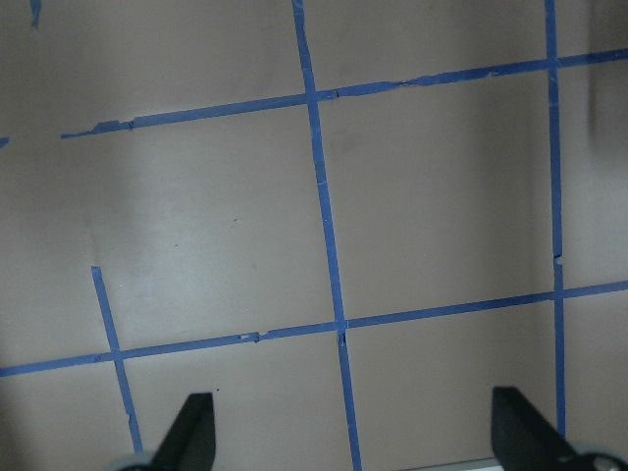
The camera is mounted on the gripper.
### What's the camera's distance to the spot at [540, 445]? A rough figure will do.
11 cm.

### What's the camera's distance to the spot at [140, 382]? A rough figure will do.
51 cm.

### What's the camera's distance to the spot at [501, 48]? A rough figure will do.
44 cm.

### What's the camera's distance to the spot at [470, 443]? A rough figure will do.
53 cm.

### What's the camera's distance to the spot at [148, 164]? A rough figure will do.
46 cm.

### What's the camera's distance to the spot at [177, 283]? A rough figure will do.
49 cm.

